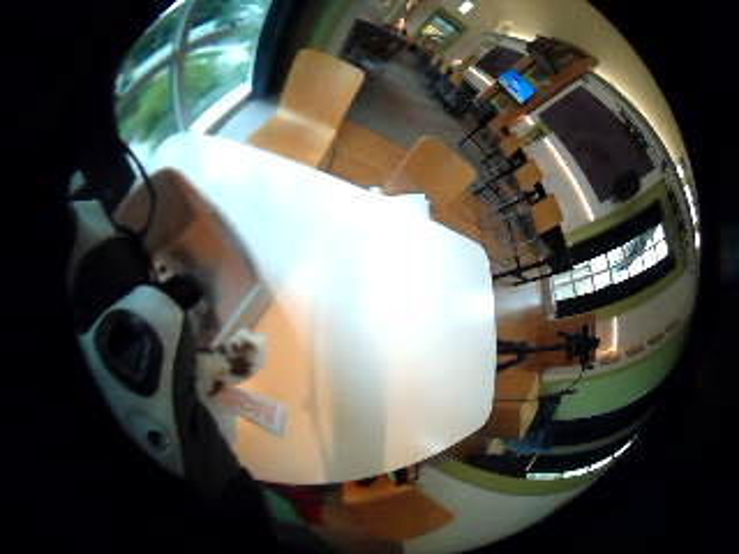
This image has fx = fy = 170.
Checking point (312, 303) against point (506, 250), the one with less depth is point (312, 303).
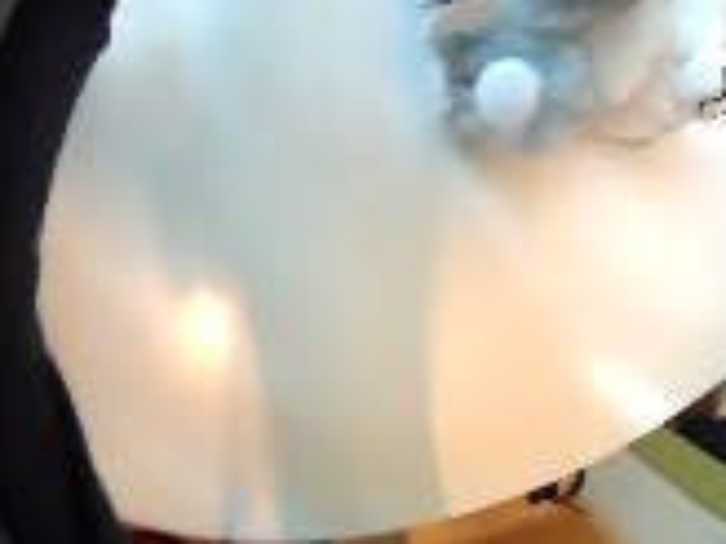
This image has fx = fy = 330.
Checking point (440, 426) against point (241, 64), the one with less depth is point (241, 64).
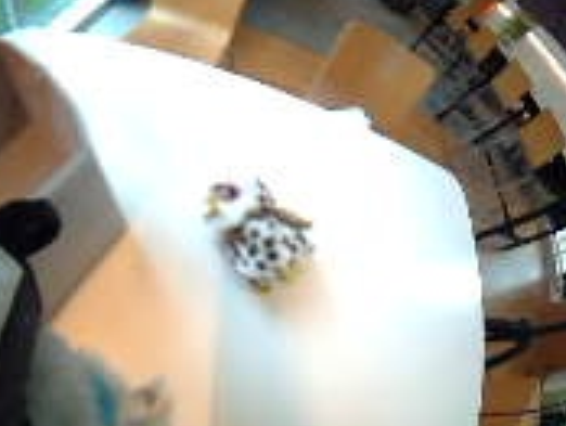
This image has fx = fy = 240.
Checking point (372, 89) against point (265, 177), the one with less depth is point (265, 177).
